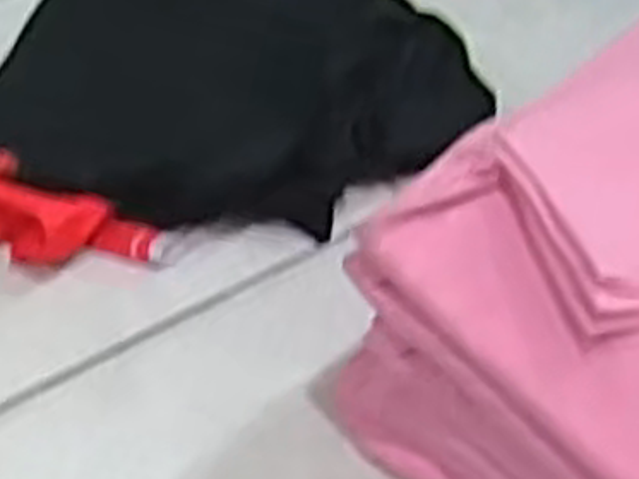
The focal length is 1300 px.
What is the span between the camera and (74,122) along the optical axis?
3.267 feet

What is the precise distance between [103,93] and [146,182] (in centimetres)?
9.4

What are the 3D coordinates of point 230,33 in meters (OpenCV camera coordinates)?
(-0.074, -0.170, 1.066)

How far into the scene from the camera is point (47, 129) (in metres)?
0.988

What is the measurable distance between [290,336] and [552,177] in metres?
0.210

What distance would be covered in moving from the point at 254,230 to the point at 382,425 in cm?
20.5

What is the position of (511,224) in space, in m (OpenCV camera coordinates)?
(0.106, -0.008, 0.746)

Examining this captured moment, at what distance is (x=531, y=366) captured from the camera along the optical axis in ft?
2.428

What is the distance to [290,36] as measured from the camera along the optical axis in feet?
3.493

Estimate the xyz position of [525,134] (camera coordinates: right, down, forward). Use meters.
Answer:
(0.127, -0.066, 0.835)

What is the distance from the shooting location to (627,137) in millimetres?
850

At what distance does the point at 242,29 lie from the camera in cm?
106.8

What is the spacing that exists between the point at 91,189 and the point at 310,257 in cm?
17.3

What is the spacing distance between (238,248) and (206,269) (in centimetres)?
3.1

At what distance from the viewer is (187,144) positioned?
3.265ft

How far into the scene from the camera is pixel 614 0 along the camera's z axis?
1282 mm

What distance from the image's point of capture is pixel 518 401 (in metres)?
0.743
